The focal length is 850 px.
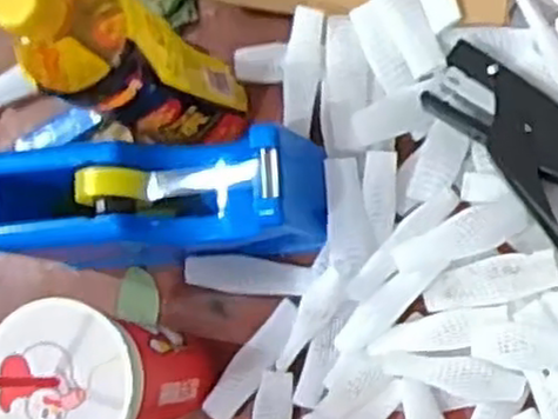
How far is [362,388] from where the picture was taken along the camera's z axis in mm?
530

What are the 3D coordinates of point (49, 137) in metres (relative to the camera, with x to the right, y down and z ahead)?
(-0.160, -0.049, 0.666)

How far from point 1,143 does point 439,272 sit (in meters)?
0.349

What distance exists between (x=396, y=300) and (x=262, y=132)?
130 millimetres

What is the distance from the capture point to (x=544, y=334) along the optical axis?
1.611 feet

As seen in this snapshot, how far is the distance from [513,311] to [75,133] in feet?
1.127

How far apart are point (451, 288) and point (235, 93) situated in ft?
0.653

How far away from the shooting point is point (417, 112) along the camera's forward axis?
0.565m

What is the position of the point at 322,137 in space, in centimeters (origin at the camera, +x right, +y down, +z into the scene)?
(3.1, -4.7, 57.3)

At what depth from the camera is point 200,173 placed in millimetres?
583

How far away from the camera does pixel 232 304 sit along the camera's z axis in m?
0.612

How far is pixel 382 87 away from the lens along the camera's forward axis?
0.566 m

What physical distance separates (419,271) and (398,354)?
54 mm

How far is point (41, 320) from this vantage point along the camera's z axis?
0.483 m

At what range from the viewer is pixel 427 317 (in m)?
0.522

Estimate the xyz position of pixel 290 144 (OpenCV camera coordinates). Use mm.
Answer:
(10, -40, 555)

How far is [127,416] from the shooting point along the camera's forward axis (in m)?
0.465
